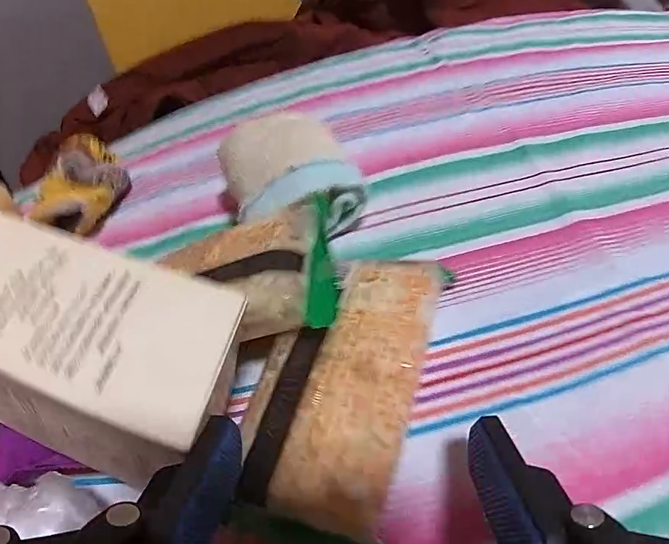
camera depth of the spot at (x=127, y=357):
0.10 m.
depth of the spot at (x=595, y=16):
0.33 m.
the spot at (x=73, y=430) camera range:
0.10 m.
